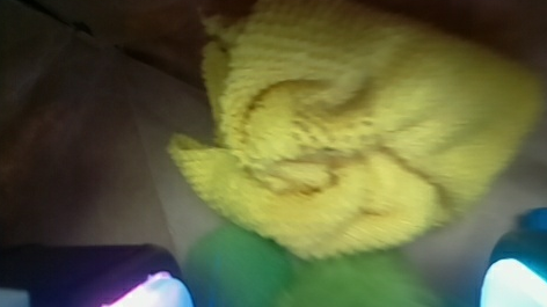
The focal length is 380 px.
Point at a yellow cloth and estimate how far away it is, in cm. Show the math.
Position in the image: (367, 124)
Endpoints: (313, 258), (388, 14)
Size in the image = sqrt((388 - 313)**2 + (258 - 14)**2) = 255 px
Actual size ~ 5.2 cm
Depth = focal length * actual size / size in the image = 380 * 5.2 / 255 = 7.7 cm
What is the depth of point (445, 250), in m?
0.11
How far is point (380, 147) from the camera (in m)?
0.08
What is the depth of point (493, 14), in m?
0.08
